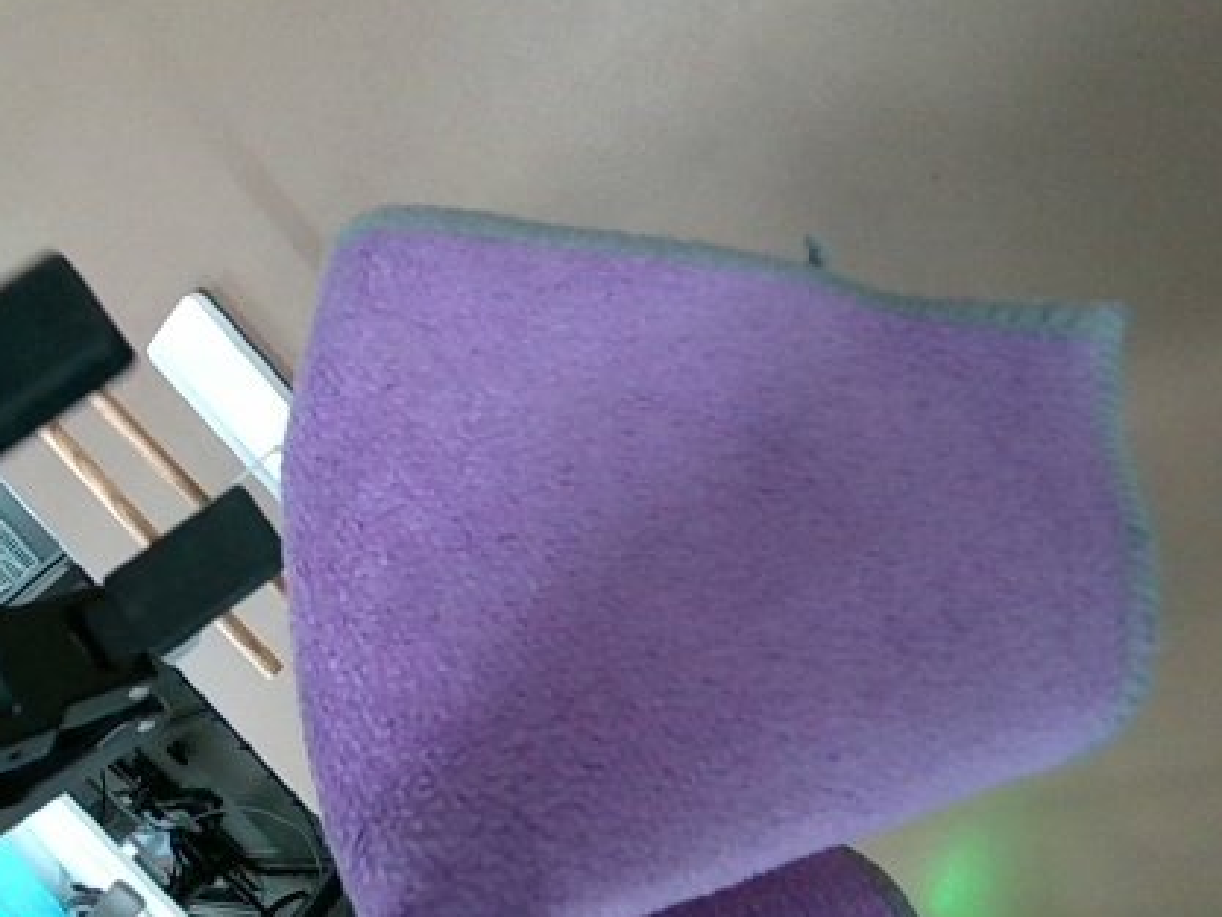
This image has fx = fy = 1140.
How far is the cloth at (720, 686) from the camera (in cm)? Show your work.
Real span ≈ 11.3 cm
Endpoints: (294, 623), (1097, 742)
Apparent span = √((1097 - 294)² + (742 - 623)²) = 812 px
Depth = focal length · real span / apparent span = 1140 · 11.3 / 812 = 15.9 cm
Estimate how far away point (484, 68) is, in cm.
52.5
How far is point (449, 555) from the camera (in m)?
0.16
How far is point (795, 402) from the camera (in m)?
0.16
